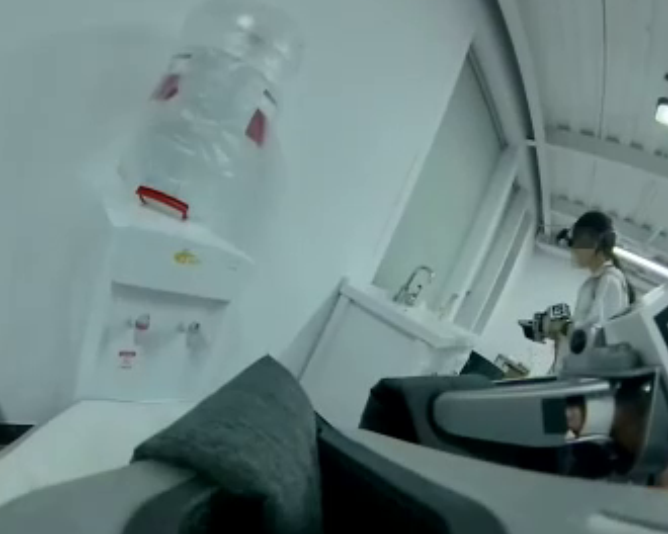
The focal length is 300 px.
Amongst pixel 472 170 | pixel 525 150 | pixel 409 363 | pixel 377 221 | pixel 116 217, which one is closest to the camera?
pixel 116 217

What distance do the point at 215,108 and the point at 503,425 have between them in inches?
23.84

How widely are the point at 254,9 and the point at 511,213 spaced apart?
402.8 centimetres

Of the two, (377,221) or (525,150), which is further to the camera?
(525,150)

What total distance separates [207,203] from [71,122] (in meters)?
0.396

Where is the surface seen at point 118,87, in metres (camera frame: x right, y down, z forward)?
(-0.494, -0.432, 0.565)

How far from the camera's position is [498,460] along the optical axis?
0.149 m

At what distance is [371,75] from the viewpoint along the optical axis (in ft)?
3.633

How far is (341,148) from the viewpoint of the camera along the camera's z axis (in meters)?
1.130

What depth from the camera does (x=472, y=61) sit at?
193.6cm

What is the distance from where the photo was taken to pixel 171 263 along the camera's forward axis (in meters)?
0.499

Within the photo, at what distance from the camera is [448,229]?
2.491 metres

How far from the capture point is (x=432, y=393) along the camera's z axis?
6.87 inches

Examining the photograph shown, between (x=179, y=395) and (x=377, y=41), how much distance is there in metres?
1.387

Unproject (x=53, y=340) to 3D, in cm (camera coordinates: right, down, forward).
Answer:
(-75.1, 19.1, 61.6)

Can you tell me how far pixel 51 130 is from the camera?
491mm

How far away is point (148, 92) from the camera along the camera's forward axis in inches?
24.35

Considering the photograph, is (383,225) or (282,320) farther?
(383,225)

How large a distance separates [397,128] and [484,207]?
2.004 metres

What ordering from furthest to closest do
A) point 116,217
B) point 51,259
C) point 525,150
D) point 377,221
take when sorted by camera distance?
point 525,150 → point 377,221 → point 51,259 → point 116,217

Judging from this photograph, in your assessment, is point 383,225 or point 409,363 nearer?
point 409,363

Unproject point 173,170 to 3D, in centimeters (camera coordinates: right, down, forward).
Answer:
(-29.3, -18.2, 50.9)

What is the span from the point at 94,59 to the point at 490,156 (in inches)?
121.69
